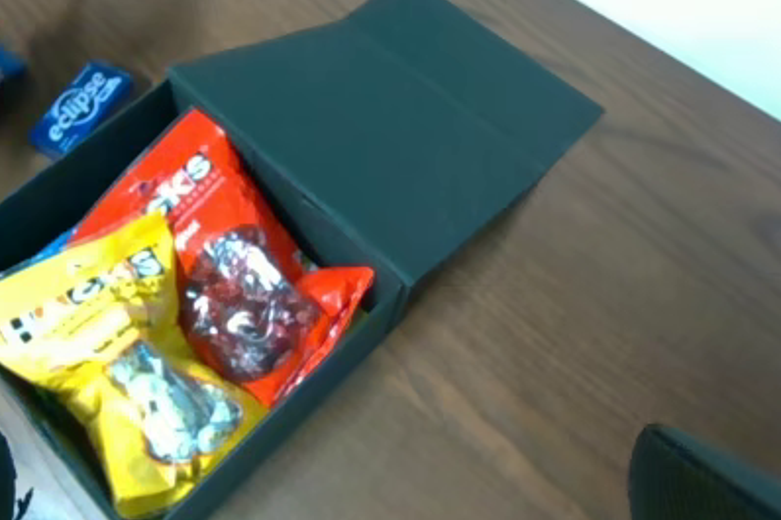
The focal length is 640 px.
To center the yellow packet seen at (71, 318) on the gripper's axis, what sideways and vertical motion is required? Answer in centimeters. left by 12 / down by 9
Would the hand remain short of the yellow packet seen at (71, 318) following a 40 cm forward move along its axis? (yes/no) no
